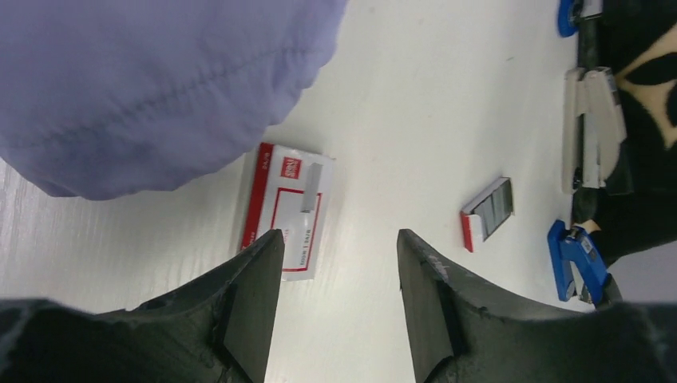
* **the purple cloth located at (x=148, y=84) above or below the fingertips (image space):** above
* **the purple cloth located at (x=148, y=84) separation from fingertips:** 3.6 in
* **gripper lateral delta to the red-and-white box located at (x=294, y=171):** 0.9 in left
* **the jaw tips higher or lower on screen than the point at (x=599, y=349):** higher
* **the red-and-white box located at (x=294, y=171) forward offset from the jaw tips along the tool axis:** 1.7 in
